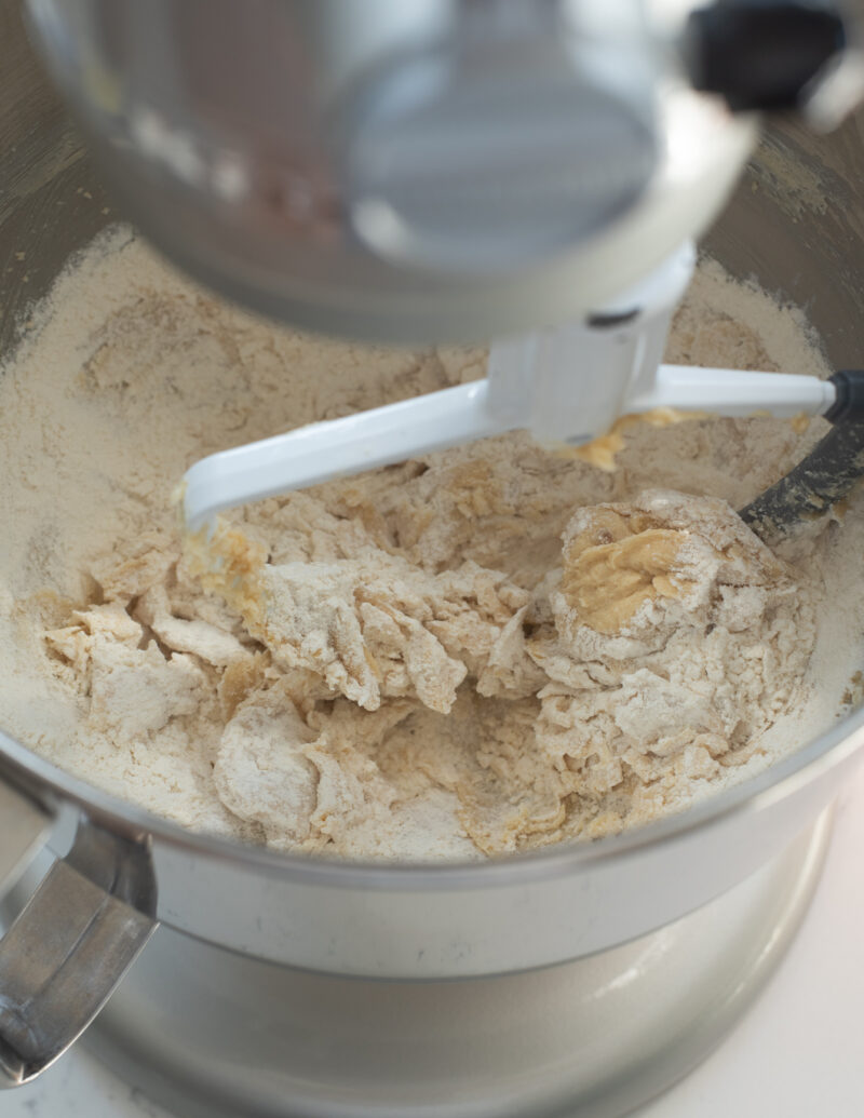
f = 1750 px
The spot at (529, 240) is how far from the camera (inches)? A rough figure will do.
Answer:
Approx. 10 in.
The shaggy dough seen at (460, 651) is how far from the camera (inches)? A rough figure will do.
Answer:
Approx. 17 in.
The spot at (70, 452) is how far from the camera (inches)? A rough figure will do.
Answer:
Approx. 18 in.
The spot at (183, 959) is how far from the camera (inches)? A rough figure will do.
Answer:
Approx. 16 in.
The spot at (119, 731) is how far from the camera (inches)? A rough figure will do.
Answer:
Approx. 16 in.
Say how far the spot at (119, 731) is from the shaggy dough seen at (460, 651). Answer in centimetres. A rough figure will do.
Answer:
Approx. 8 cm.
